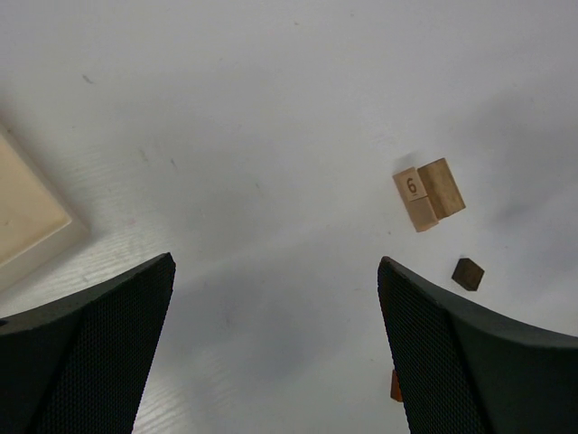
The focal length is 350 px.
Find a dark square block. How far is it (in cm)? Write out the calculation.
Position in the image: (468, 275)
Edge pixels: (456, 268), (480, 280)
Span in pixels = √((480 - 456)² + (280 - 268)²) = 27 px
Actual span ≈ 3.2 cm
Depth = focal length × actual span / span in pixels = 350 × 3.2 / 27 = 41.5 cm
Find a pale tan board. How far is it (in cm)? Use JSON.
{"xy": [39, 226], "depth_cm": 29.6}
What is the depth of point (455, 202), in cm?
37.5
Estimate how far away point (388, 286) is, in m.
0.132
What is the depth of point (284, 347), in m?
0.351
